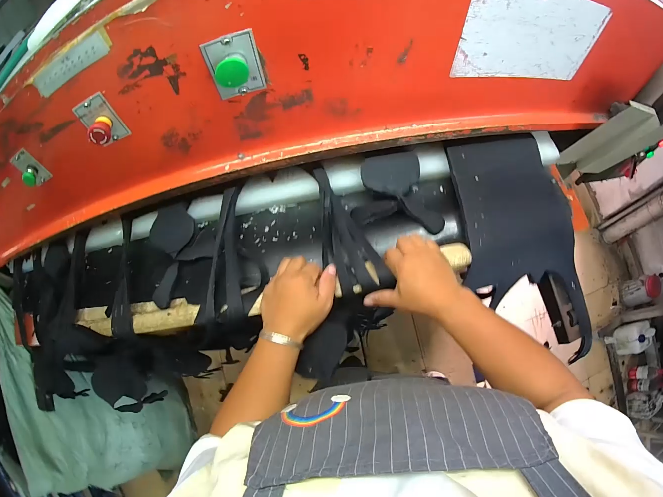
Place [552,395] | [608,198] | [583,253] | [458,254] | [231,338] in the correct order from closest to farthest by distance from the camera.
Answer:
1. [552,395]
2. [458,254]
3. [231,338]
4. [608,198]
5. [583,253]

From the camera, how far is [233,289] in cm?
44.3

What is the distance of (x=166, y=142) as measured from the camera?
384 millimetres

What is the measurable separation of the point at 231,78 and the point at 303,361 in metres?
0.361

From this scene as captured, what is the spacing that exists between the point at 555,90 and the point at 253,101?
49.2cm

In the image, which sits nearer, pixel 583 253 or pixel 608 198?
pixel 608 198

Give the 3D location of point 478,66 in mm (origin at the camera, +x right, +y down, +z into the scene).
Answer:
(193, -254, 334)

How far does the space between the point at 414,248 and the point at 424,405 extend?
236 millimetres

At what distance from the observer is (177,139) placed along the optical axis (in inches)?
15.29

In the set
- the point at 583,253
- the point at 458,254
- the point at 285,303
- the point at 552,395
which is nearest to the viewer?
the point at 552,395

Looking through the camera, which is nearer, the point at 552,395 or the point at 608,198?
the point at 552,395

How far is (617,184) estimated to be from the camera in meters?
1.121

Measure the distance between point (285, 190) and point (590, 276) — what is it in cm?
187.4

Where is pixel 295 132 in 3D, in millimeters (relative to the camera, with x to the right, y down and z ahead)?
(-59, -170, 433)

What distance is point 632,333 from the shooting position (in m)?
1.057

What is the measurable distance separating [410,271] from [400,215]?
153 millimetres

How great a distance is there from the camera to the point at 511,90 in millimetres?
376

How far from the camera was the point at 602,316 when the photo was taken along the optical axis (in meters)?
1.260

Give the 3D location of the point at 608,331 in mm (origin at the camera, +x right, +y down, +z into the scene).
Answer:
(1598, 551, 1213)

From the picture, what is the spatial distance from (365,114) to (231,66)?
212 millimetres

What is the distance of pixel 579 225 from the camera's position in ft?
4.707

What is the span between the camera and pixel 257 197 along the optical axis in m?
0.526
